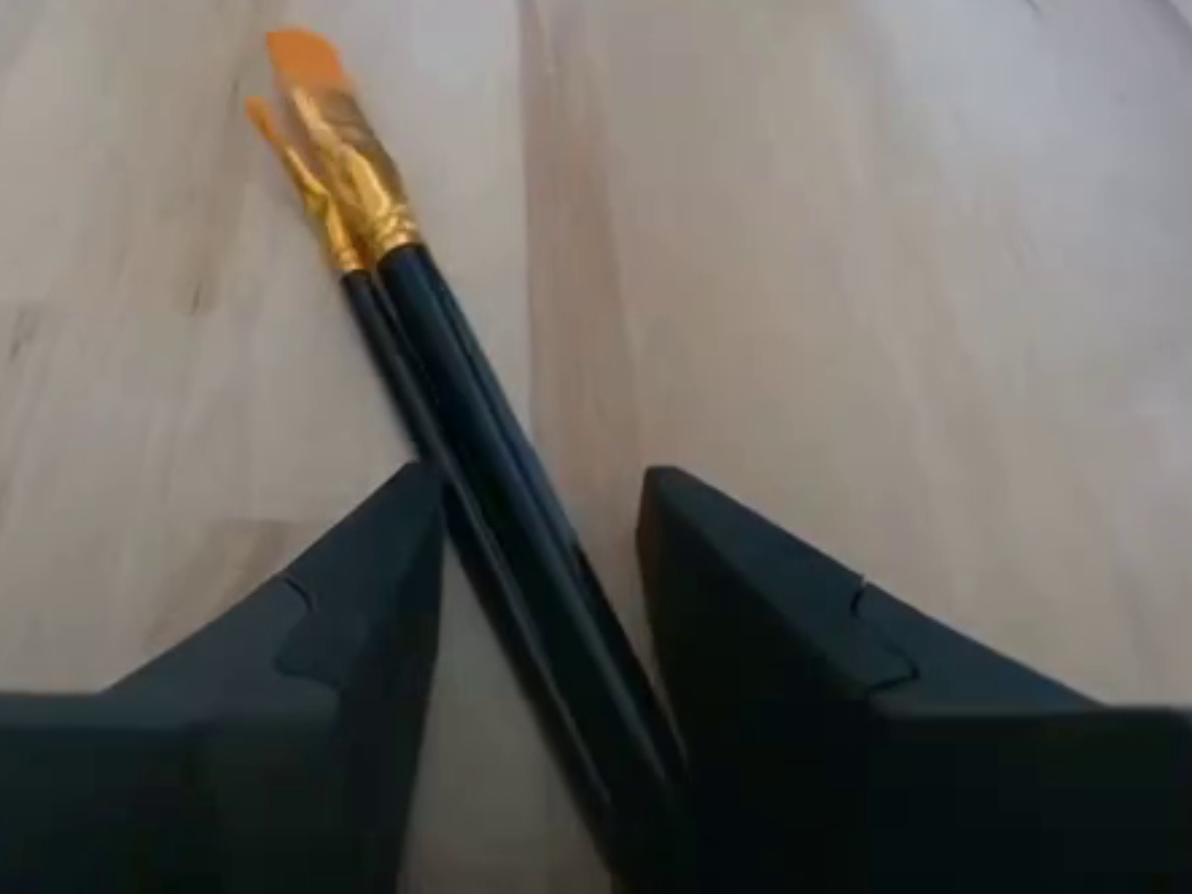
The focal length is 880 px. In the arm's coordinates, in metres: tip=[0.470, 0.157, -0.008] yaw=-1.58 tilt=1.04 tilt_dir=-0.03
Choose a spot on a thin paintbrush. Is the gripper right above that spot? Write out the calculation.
Thin paintbrush: at (639, 817)
Going straight down, the gripper lands at: (559, 560)
Offset right in the image ≈ 0.006 m
Offset up in the image ≈ -0.031 m
Image right, in the arm's axes = (cos(yaw), sin(yaw)) = (cos(-1.58), sin(-1.58)) = (-0.009, -1.000)
Image up, in the arm's axes = (-sin(yaw), cos(yaw)) = (1.000, -0.009)
Move = offset right · image right + offset up · image up = 0.006 · (-0.009, -1.000) + (-0.031) · (1.000, -0.009) = (-0.031, -0.006) m
New position = tip + move = (0.470, 0.157) + (-0.031, -0.006) = (0.439, 0.151) m
Distance to move = √((-0.031)² + (-0.006)²) = 0.032 m
Lined up (within 0.02 m)? 0.032 ≥ 0.02, so no
